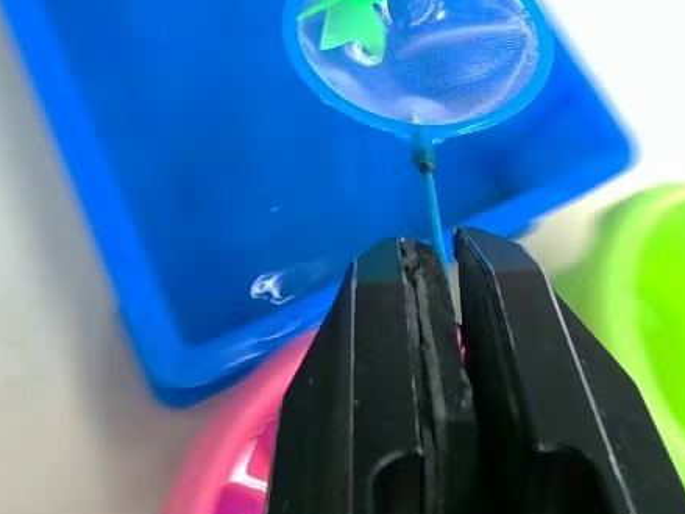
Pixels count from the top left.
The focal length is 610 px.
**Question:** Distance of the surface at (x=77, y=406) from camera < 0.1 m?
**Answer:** no

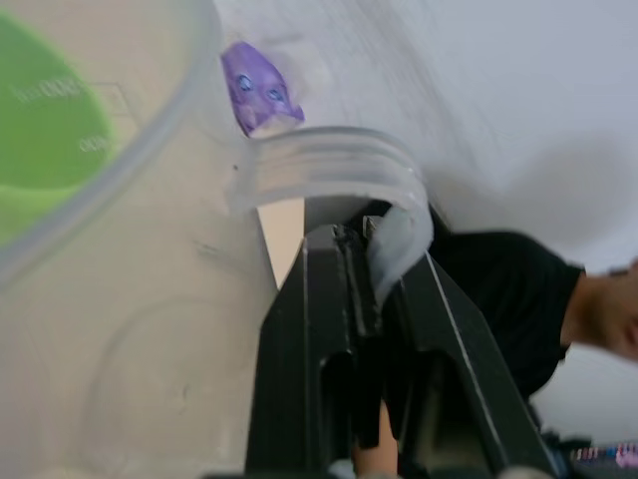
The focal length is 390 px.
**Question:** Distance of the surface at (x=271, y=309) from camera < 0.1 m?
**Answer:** yes

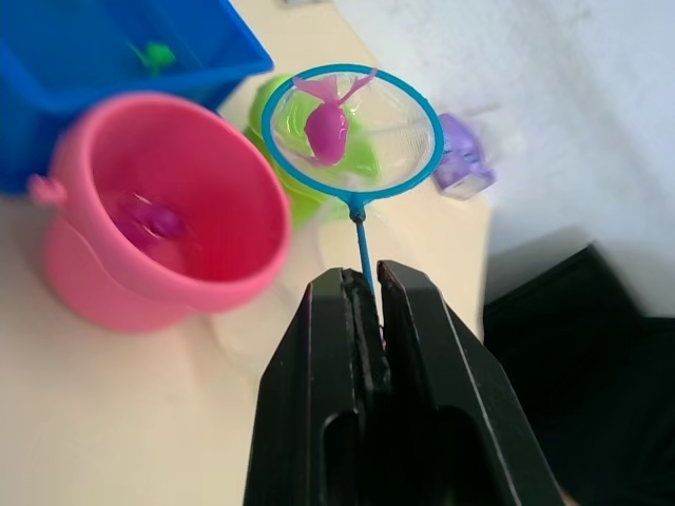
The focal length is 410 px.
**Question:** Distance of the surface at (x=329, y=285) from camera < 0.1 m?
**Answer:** yes

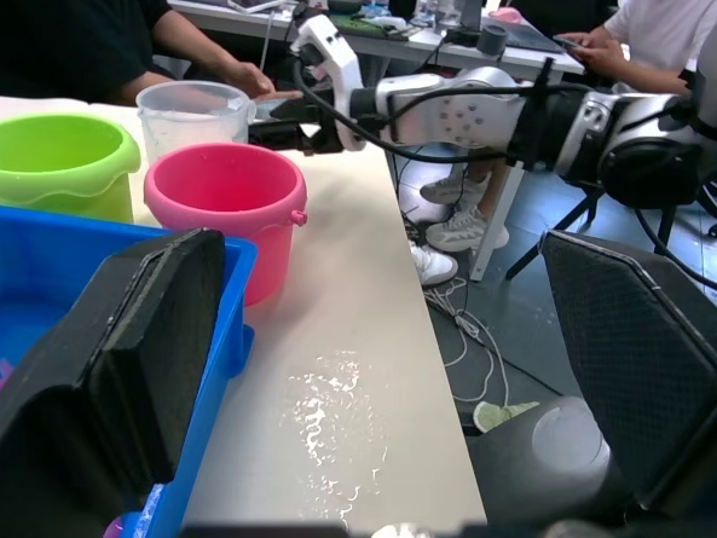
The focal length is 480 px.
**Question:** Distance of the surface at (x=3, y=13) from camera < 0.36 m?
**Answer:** no

